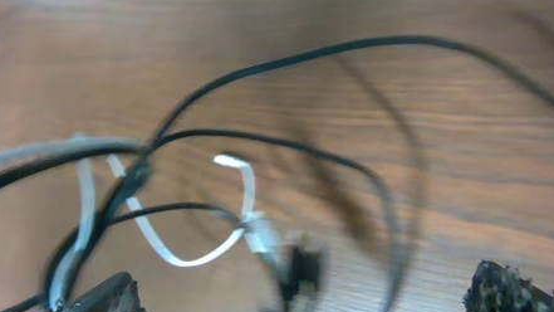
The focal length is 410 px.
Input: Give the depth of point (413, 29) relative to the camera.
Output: around 29.4 cm
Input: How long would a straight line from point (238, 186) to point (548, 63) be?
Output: around 24.2 cm
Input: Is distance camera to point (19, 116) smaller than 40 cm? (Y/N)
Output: N
